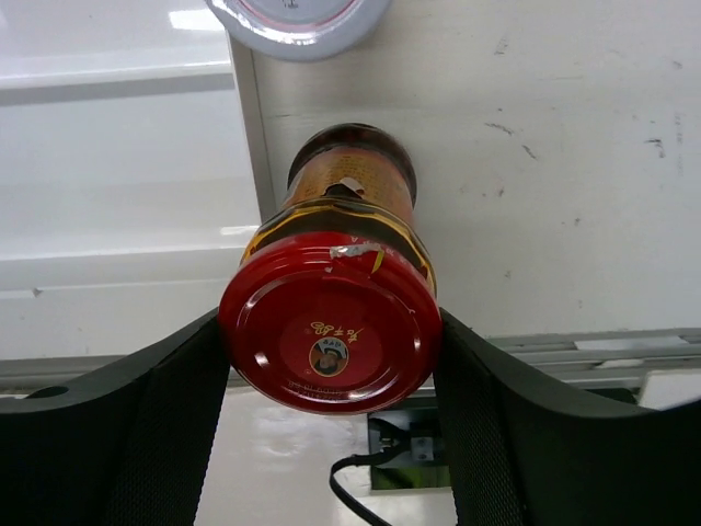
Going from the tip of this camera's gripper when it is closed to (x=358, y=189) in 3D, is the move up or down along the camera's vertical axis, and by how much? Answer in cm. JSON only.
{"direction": "up", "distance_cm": 4.6}

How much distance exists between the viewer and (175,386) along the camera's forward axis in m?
0.101

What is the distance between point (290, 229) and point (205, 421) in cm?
6.0

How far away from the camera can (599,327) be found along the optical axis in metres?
0.290

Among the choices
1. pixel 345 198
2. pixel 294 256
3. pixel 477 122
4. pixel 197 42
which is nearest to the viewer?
pixel 294 256

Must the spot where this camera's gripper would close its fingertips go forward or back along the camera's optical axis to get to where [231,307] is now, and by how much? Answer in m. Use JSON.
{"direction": "back", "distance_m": 0.027}

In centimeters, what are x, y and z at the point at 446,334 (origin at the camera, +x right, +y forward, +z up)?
(2.8, 12.4, -1.9)

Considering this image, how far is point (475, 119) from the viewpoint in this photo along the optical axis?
0.225 meters

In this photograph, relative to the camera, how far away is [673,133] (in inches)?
8.92

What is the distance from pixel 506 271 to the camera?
10.63 inches

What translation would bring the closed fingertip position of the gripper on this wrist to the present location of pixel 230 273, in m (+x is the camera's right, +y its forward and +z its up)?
(-0.070, 0.123, 0.014)

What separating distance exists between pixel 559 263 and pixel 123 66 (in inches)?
10.53

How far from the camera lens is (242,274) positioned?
0.392ft

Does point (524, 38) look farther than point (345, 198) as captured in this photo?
Yes

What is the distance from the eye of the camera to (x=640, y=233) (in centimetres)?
25.5

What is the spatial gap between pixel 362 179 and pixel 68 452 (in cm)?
13.0

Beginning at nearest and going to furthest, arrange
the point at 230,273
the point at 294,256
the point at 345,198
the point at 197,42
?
1. the point at 294,256
2. the point at 345,198
3. the point at 197,42
4. the point at 230,273

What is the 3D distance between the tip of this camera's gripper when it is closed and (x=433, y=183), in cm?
12.6

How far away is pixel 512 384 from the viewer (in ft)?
0.270

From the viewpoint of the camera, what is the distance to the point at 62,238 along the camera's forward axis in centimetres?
25.9

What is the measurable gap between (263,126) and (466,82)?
0.350 feet

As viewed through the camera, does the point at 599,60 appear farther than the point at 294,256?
Yes

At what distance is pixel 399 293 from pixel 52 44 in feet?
0.706

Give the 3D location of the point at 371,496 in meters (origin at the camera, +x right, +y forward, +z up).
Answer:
(0.019, 0.381, -0.203)

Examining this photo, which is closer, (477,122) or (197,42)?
(197,42)

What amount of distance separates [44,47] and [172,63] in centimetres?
6.2

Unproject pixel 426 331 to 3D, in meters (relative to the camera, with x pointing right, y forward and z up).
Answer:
(0.021, 0.122, -0.018)
